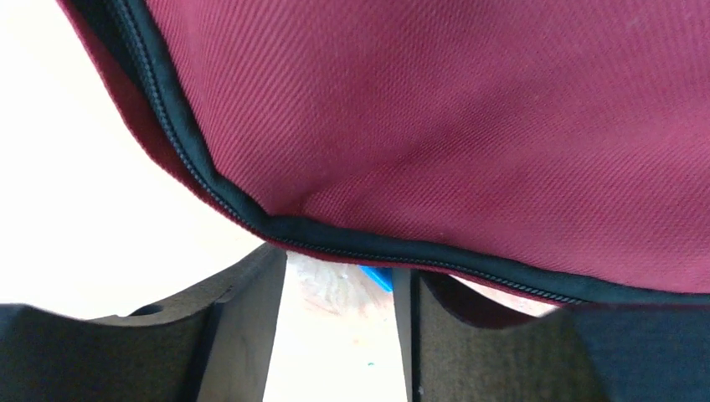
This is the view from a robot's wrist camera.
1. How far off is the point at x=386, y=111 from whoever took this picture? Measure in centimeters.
Estimated at 7.9 centimeters.
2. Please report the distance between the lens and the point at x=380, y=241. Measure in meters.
Close to 0.104 meters.
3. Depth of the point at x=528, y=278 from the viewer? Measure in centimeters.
Estimated at 10.2 centimeters.
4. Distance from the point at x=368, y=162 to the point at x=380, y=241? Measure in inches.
Roughly 1.0 inches in a straight line.
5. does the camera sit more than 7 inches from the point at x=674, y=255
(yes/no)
No.
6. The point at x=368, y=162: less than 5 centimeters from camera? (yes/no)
No.
